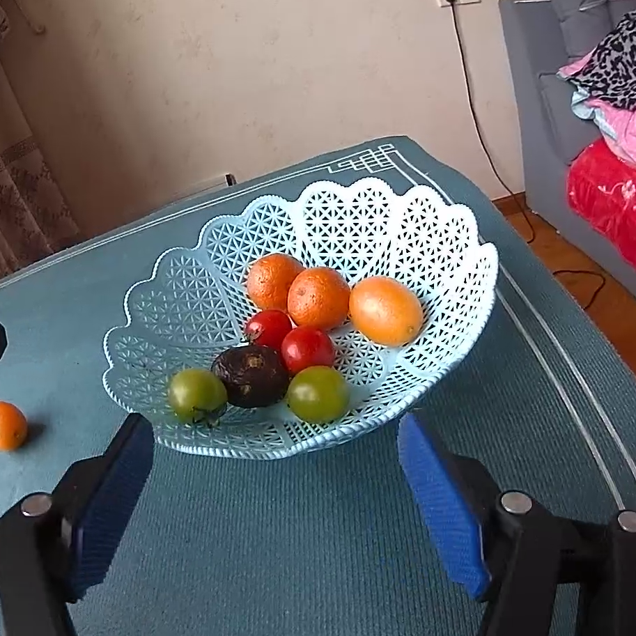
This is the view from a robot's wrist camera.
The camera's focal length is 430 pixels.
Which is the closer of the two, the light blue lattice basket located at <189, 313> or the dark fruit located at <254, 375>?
Looks like the dark fruit.

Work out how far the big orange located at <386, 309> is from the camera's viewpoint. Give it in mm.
It's about 219 mm away.

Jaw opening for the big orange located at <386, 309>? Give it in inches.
Close to 1.7 in.

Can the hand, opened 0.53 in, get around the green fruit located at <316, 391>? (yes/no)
no

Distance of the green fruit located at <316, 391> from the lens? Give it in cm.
19.5 cm.

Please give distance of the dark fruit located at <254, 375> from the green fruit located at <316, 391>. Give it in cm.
Best guess: 3.8 cm.

